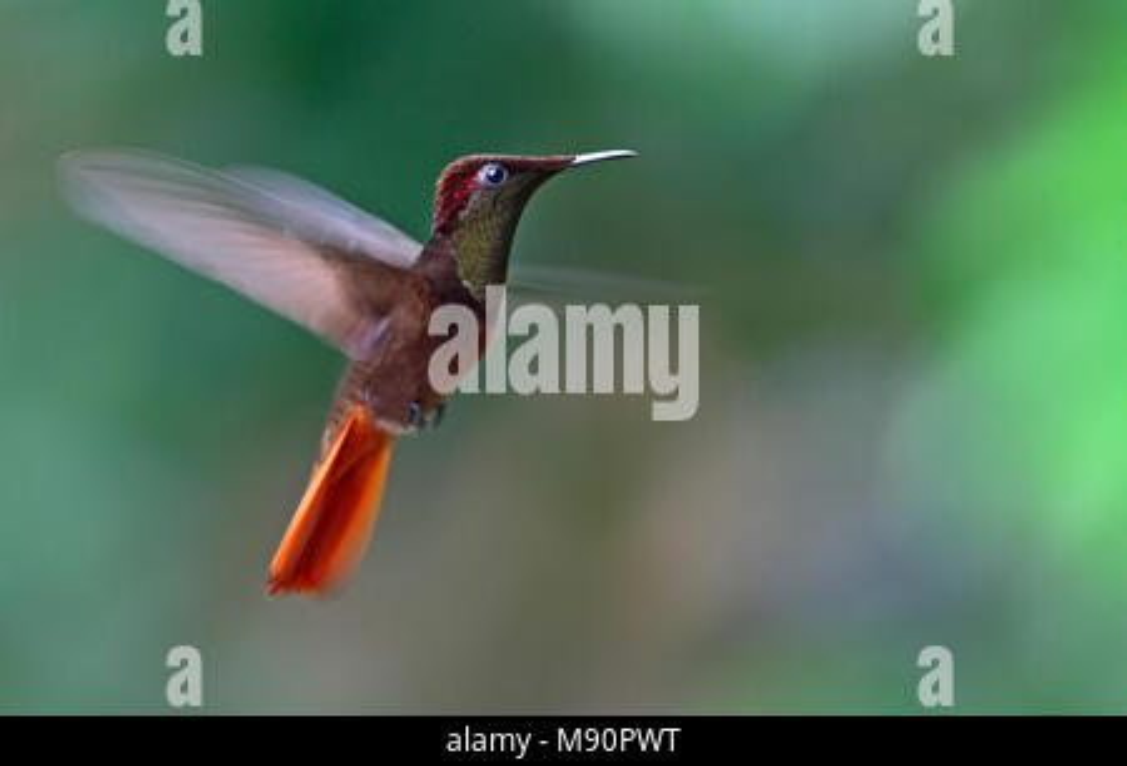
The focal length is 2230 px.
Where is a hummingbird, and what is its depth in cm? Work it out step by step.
Position in the image: (331, 301)
Opposite edges: (141, 151), (421, 426)
Size in the image = sqrt((421 - 141)**2 + (426 - 151)**2) = 392 px
Actual size ~ 6.5 cm
Depth = focal length * actual size / size in the image = 2230 * 6.5 / 392 = 37.0 cm
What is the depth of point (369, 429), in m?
0.400
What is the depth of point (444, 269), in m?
0.368
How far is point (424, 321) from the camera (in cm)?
37.7
